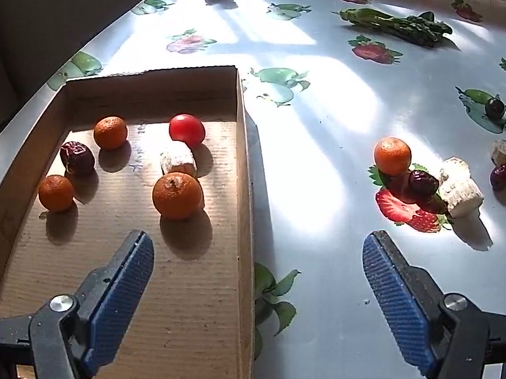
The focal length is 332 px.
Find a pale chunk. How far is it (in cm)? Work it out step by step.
Pixel: (178, 160)
Endpoints: (159, 158), (194, 158)
Span in the image = 194 - 159 = 35 px
Real span: about 2.7 cm
Distance = focal length * real span / span in the image = 332 * 2.7 / 35 = 25.6 cm
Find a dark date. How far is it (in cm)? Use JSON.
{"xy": [78, 156], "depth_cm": 25.4}
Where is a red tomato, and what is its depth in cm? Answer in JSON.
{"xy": [187, 127], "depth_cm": 27.6}
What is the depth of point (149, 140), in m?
0.299
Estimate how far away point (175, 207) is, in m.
0.220
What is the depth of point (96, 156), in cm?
28.5
